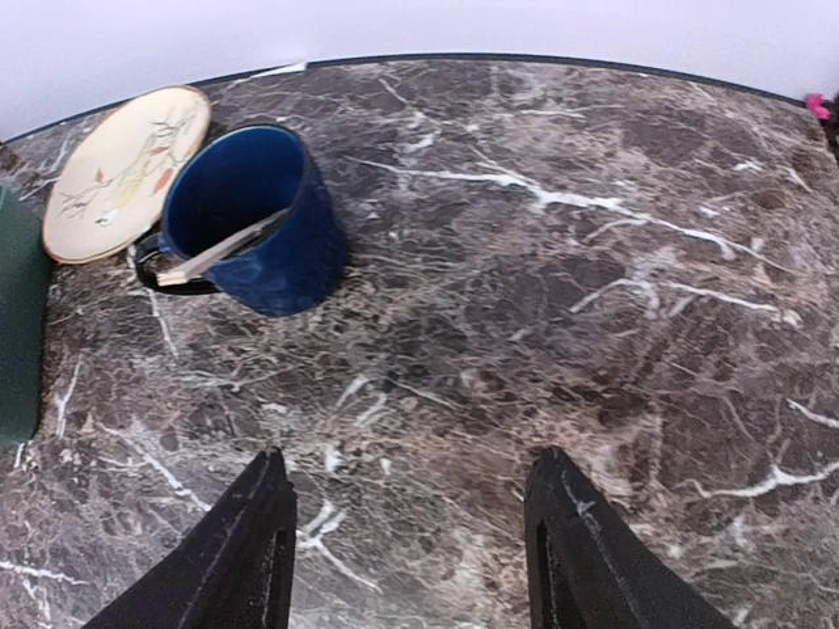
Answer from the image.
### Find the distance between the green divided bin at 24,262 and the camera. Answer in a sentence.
The estimated depth of the green divided bin from the camera is 0.297m.

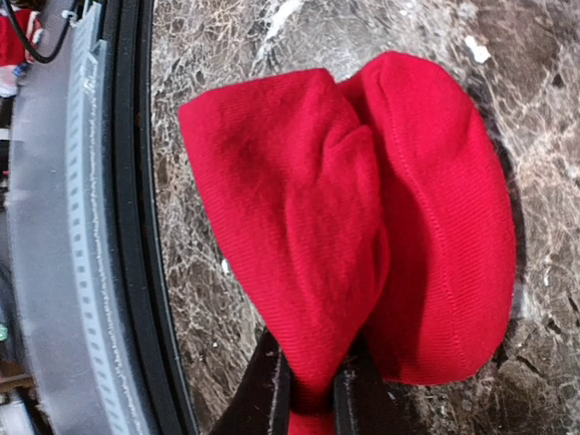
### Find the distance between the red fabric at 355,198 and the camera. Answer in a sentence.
The estimated depth of the red fabric at 355,198 from the camera is 0.067m.

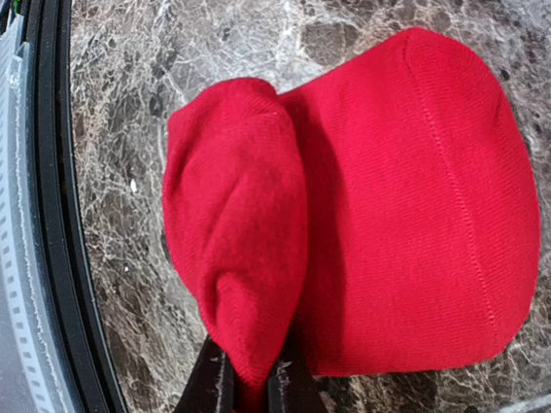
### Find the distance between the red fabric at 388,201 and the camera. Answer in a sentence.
The estimated depth of the red fabric at 388,201 from the camera is 0.067m.

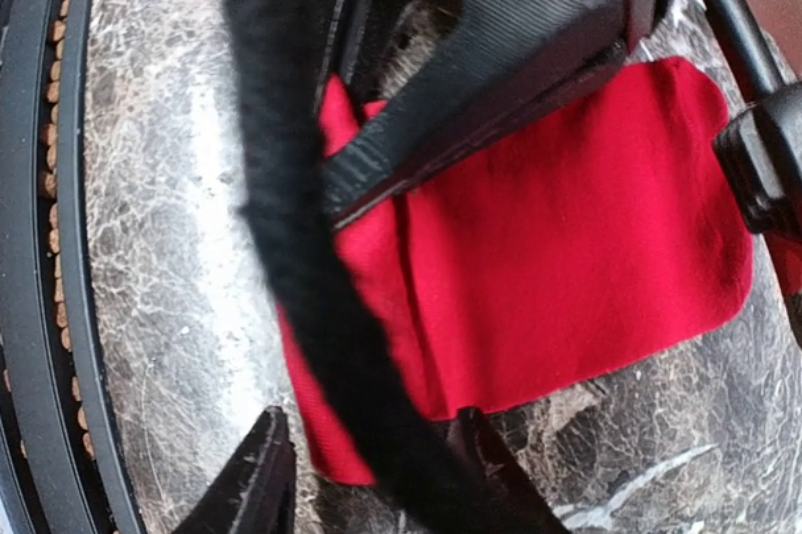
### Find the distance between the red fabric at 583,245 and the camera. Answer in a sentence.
The estimated depth of the red fabric at 583,245 from the camera is 0.104m.

